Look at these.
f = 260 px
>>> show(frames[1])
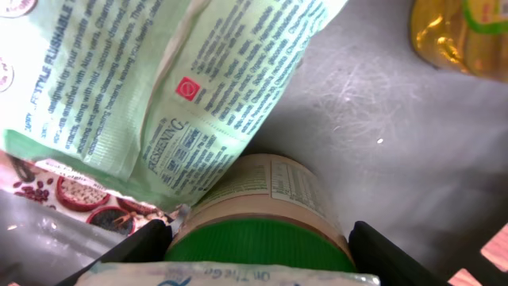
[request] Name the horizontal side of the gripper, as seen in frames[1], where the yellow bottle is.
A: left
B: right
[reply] B
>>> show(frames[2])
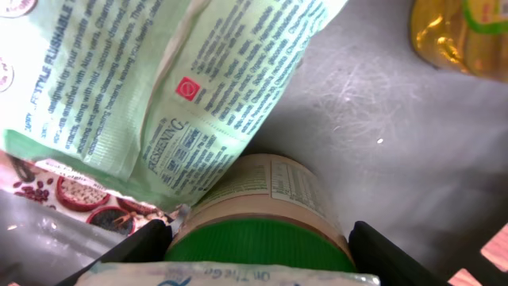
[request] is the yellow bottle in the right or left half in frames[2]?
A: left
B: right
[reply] B
